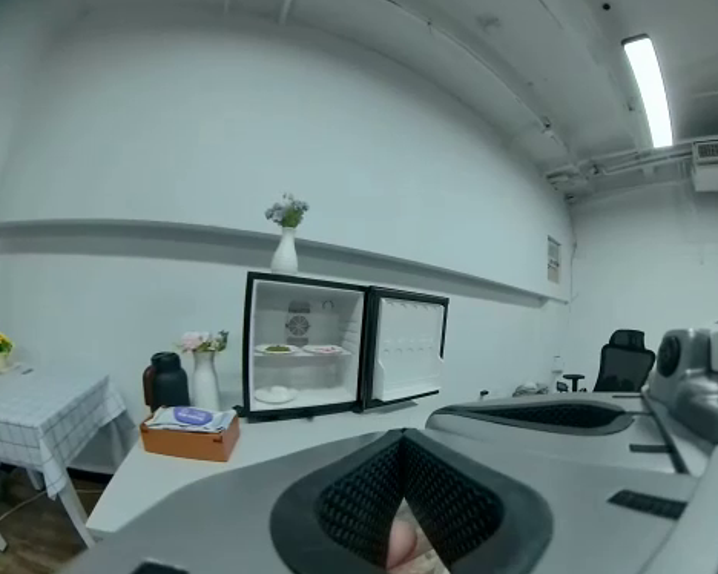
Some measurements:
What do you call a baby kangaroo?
A joey
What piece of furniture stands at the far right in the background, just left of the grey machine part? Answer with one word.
Chair
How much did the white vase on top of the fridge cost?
Can't tell from the photo.
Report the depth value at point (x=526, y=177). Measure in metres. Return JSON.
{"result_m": 2.13}
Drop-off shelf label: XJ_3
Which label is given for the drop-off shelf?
The drop-off shelf label is XJ_3.
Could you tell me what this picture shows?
A robot's gripper is in front of a white table with an open mini fridge holding plates, alongside vases of flowers and an orange-brown box, in a pale-walled room.
